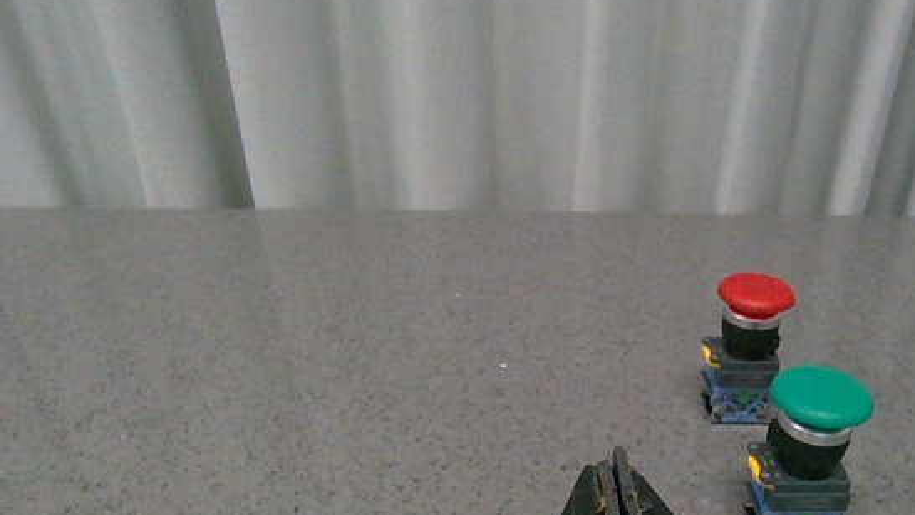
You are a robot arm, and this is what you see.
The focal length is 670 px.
**Question:** Estimate the camera's range to the green-capped button at (821, 396).
1) 10 inches
2) 16 inches
**Answer:** 1) 10 inches

**Question:** Could a parallel gripper set to 2.9 inches close around the green-capped button at (821, 396)?
1) Yes
2) No
**Answer:** 1) Yes

